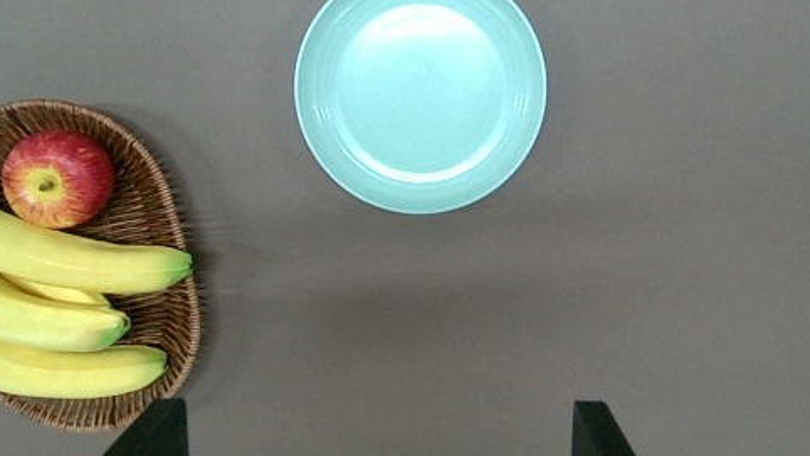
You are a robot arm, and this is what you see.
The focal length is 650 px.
Which direction, right or left, would a robot push the red apple to get it to the plate at pixel (420,68)? right
Relative to the plate at pixel (420,68), is the red apple up or down in the image? down
In the photo, is the brown woven basket at pixel (140,214) right or left of the plate at pixel (420,68)? left
